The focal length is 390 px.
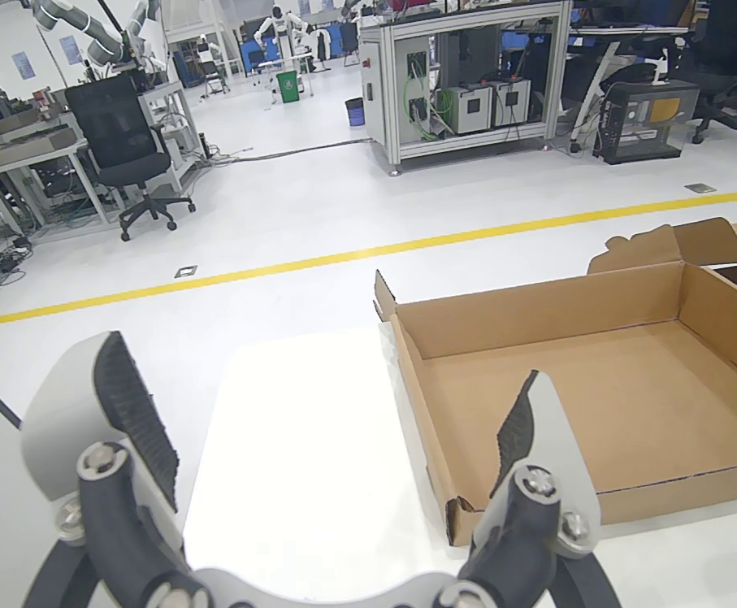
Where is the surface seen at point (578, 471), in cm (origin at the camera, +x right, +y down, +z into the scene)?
(4.8, 3.8, 8.8)

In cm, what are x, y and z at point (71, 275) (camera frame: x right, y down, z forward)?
(-201.6, -21.2, 242.4)

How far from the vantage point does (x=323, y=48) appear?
6469 millimetres

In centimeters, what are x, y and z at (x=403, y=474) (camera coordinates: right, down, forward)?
(3.1, 14.7, 32.7)

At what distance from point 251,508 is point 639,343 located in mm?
424

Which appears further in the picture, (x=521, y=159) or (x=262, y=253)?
(x=521, y=159)

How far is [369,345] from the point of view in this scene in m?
0.475

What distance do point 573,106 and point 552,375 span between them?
156.04 inches

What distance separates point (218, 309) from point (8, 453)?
1506 mm

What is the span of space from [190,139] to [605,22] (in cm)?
370.5

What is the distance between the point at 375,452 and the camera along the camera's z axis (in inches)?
13.71

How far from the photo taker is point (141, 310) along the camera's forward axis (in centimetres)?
198.2

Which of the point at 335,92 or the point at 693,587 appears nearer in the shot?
the point at 693,587

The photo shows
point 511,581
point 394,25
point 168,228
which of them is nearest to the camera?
point 511,581

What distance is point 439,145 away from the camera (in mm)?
3141

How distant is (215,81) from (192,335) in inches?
256.61

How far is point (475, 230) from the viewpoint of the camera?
7.593ft

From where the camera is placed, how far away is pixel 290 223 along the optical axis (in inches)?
105.25

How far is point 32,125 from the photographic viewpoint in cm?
314.0

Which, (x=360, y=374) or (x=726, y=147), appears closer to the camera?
(x=360, y=374)

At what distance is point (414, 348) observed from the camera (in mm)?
424

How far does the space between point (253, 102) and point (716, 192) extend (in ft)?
18.622

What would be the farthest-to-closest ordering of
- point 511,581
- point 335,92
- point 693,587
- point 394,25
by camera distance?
point 335,92, point 394,25, point 693,587, point 511,581
